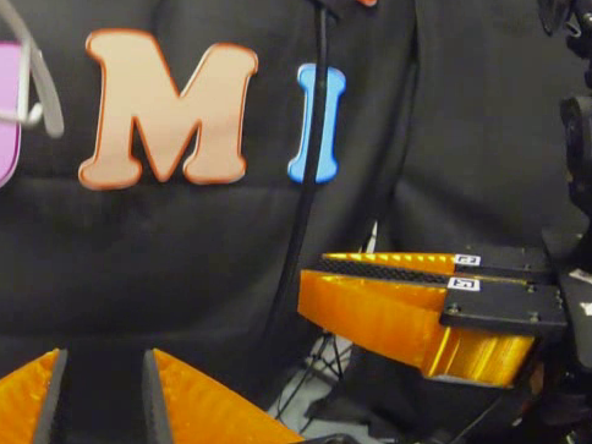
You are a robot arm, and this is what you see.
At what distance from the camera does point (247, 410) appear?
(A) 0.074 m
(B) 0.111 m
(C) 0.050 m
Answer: (B)
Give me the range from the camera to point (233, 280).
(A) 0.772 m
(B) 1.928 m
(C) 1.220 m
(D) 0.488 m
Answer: (A)
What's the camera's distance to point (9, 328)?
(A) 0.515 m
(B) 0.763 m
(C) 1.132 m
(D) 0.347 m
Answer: (A)
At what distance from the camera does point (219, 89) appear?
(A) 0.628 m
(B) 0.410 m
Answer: (A)
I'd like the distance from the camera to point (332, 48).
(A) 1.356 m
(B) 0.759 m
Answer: (B)
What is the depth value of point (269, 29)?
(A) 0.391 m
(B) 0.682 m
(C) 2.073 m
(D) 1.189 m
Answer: (B)
